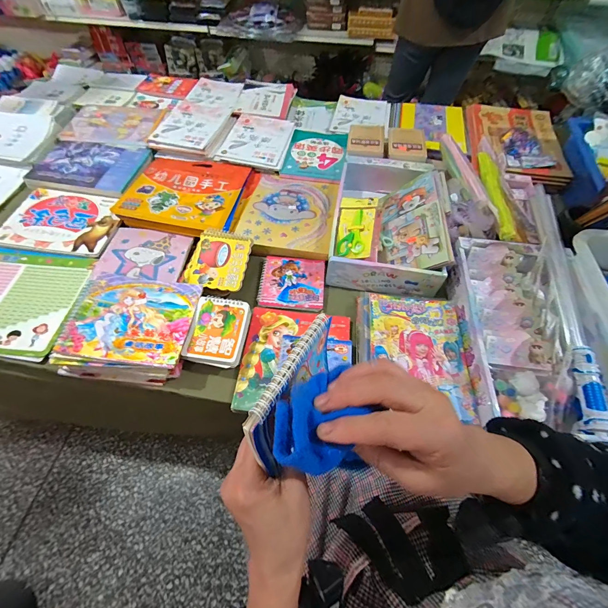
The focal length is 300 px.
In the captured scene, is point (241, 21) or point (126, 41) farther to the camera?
point (126, 41)

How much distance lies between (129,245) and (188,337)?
0.34 meters

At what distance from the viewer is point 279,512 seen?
0.789 ft

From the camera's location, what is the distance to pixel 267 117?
3.332ft

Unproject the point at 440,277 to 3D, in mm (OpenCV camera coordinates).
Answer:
(284, -56, 628)

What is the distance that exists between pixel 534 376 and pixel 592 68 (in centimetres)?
104.4

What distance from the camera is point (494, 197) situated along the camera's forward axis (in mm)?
743

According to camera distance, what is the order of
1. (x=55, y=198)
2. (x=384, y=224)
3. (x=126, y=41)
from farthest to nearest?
(x=126, y=41) > (x=55, y=198) > (x=384, y=224)

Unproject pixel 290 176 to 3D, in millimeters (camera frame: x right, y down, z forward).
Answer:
(-40, -372, 885)

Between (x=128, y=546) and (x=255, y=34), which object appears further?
(x=255, y=34)

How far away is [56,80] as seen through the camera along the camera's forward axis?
1141mm

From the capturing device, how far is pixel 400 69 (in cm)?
136.0

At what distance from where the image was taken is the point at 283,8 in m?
1.54

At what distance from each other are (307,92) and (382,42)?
1.570ft

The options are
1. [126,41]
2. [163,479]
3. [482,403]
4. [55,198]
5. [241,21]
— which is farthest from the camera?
[126,41]

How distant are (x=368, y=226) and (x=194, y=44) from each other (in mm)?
1886

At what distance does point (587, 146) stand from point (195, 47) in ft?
6.60

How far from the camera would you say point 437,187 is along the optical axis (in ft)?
2.46

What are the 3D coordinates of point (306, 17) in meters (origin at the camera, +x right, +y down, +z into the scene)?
(0.011, -1.458, 1.538)

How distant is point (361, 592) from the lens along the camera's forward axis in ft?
1.14

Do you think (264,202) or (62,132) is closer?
(264,202)

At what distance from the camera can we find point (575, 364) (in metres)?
0.53

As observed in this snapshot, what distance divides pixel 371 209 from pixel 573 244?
44.1cm
